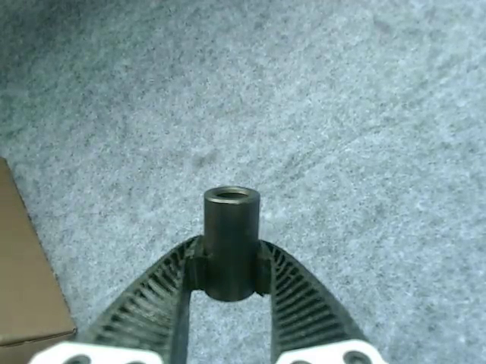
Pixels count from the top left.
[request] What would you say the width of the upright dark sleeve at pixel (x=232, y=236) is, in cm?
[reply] Maybe 1.8 centimeters.
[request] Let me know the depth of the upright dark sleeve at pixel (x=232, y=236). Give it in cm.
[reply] Somewhere near 10.4 centimeters.
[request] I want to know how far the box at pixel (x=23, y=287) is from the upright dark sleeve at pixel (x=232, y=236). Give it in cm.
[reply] Roughly 15.7 centimeters.
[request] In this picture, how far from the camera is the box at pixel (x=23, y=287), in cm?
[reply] Estimated at 19.2 centimeters.
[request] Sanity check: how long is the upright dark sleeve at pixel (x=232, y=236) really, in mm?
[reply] That's around 37 millimeters.
